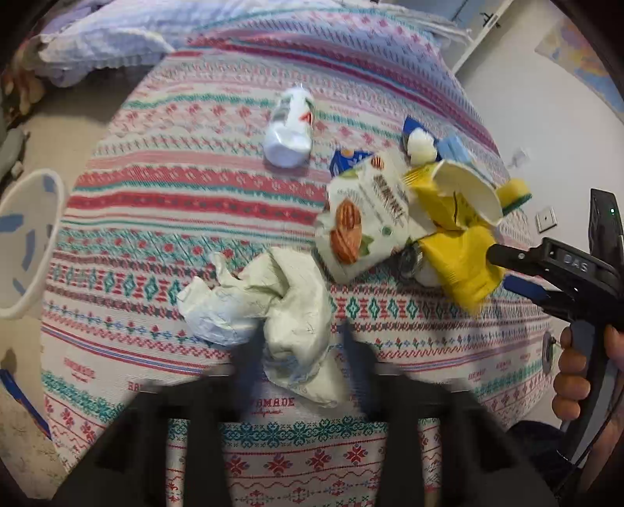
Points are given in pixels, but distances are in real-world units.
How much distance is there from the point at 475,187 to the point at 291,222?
18.8 cm

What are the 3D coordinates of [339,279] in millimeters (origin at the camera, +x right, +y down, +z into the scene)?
(24, 11, 161)

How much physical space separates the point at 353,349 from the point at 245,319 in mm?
53

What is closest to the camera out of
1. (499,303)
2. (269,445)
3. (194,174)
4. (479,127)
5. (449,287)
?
(269,445)

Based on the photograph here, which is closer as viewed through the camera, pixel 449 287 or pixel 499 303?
pixel 449 287

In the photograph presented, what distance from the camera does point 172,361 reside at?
12.2 cm

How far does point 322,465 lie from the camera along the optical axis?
0.12 meters

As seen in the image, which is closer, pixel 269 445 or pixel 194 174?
pixel 269 445

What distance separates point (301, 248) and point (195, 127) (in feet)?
0.51

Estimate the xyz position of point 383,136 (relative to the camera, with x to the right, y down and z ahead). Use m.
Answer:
(0.097, -0.155, 0.253)

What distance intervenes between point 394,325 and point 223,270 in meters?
0.13

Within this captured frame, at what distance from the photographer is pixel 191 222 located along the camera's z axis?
154 millimetres

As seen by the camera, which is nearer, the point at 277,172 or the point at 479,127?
the point at 277,172

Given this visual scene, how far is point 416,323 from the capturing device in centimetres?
17.5

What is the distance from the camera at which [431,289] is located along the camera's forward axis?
0.628 ft

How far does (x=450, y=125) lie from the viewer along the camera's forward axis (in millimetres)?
351

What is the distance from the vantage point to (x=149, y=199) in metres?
0.15

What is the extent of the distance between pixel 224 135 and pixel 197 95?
8.6cm

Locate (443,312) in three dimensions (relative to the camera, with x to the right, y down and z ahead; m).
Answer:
(0.125, 0.044, 0.187)

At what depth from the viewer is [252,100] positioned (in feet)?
0.71

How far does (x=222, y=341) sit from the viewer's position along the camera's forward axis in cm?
12.1

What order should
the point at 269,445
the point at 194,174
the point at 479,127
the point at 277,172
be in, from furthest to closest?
the point at 479,127 → the point at 277,172 → the point at 194,174 → the point at 269,445

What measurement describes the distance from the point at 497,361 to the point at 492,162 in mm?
430
